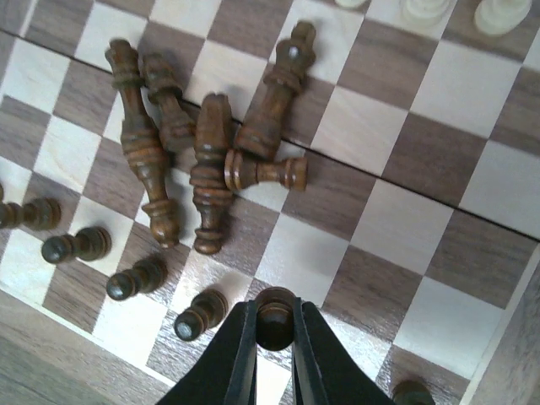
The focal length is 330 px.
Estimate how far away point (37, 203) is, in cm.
15.1
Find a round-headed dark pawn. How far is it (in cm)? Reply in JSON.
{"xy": [145, 278], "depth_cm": 13.5}
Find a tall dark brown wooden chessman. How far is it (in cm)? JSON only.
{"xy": [147, 158], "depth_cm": 13.2}
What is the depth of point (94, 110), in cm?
15.5
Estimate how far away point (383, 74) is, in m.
0.13
